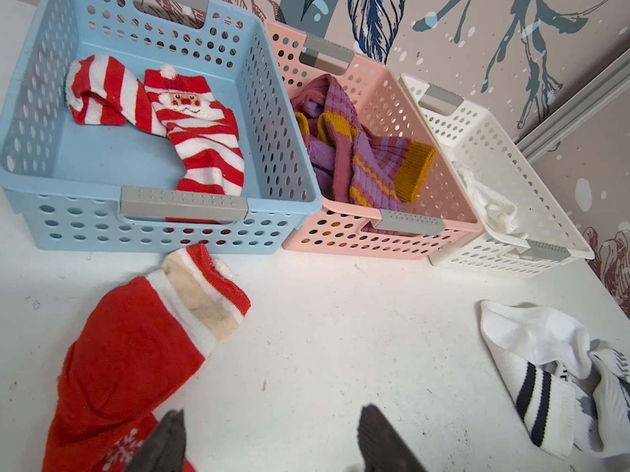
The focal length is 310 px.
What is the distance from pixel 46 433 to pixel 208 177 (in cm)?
20.3

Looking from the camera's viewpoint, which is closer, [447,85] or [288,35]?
[288,35]

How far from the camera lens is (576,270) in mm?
626

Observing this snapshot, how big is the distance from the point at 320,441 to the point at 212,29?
430 millimetres

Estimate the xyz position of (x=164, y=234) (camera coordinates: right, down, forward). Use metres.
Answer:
(-0.114, -0.001, 0.224)

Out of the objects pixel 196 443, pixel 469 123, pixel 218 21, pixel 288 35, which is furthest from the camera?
pixel 469 123

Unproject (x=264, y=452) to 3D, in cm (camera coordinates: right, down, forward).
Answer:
(-3.6, 14.1, 21.4)

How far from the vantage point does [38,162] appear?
20.3 cm

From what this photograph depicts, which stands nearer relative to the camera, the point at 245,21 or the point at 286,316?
the point at 286,316

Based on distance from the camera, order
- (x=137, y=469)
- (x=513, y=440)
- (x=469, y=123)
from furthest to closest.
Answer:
(x=469, y=123) > (x=513, y=440) > (x=137, y=469)

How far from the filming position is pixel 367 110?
0.53m

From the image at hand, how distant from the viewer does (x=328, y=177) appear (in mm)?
371

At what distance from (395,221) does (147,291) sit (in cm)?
21.1

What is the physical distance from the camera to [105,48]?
13.52 inches

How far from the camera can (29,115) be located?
18.6 cm

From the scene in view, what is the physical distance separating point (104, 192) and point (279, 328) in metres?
0.17

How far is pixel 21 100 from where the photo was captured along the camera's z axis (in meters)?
0.18

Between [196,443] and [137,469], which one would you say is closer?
[137,469]

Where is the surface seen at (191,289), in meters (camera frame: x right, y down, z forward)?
(-0.100, 0.041, 0.241)

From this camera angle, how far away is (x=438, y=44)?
0.60 meters

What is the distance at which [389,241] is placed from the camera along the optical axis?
347 mm

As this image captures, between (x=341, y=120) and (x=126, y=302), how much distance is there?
1.076 feet

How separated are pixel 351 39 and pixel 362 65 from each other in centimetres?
8.0
